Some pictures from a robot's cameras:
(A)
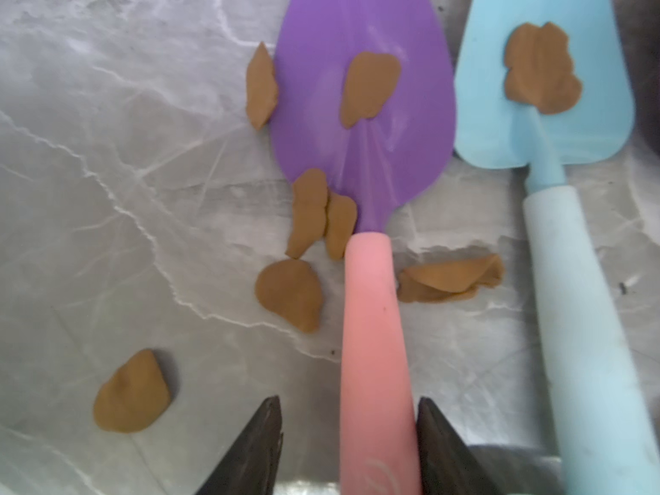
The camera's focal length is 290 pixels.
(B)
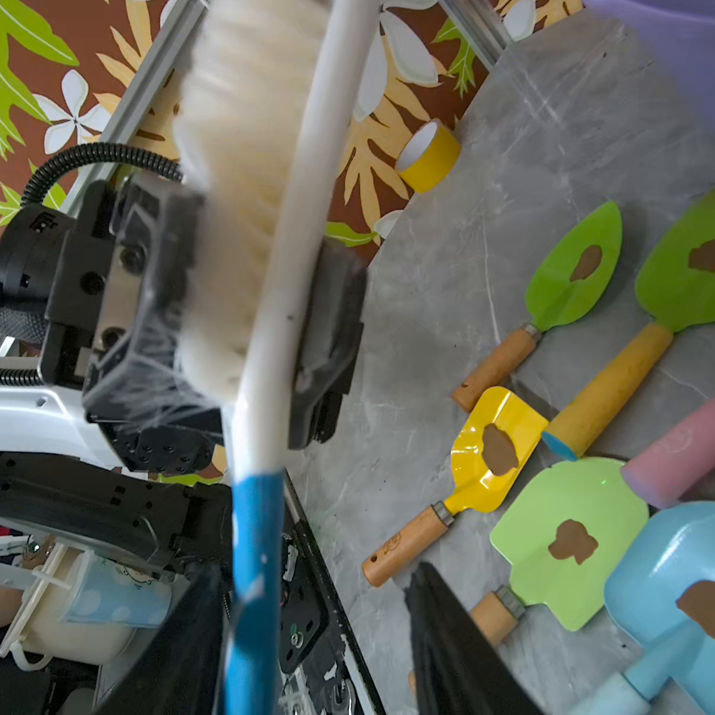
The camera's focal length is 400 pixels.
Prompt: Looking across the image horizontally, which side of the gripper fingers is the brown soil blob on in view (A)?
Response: Right

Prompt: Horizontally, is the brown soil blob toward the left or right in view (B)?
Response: Right

